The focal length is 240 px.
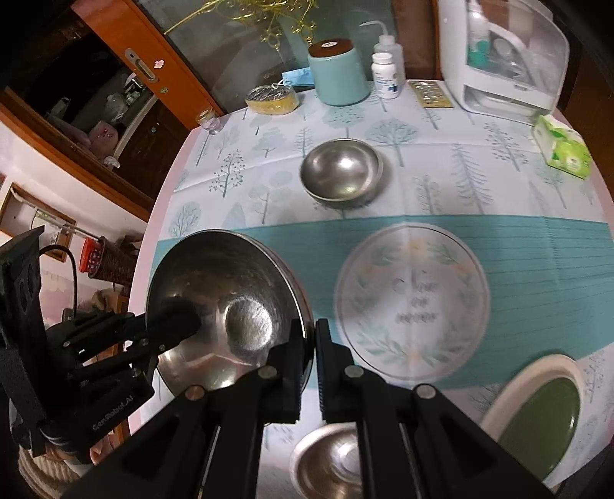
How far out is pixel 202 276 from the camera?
6.03 inches

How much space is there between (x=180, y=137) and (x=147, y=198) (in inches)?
23.61

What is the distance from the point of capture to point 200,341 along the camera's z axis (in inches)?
6.09

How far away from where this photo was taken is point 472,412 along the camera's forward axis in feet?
0.626

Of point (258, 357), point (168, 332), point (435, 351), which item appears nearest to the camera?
point (168, 332)

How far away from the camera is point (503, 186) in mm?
258

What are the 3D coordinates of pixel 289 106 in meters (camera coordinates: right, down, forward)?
(-0.040, -0.345, 0.431)

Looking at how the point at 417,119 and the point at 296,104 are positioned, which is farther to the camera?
the point at 296,104

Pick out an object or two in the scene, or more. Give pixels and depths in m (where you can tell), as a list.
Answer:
- green plate (537, 407)
- smaller steel bowl (341, 172): 0.311 m

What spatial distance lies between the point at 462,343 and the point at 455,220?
0.163 meters

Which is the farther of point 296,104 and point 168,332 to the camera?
point 296,104

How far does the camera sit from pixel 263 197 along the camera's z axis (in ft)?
1.253

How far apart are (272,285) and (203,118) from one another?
549 mm

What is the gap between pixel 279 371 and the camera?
0.079 m

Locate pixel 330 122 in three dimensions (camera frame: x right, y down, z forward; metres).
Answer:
(0.044, -0.278, 0.399)

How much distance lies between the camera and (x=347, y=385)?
7.3 cm

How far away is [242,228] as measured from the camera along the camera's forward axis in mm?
374

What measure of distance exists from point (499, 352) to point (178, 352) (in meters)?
0.342
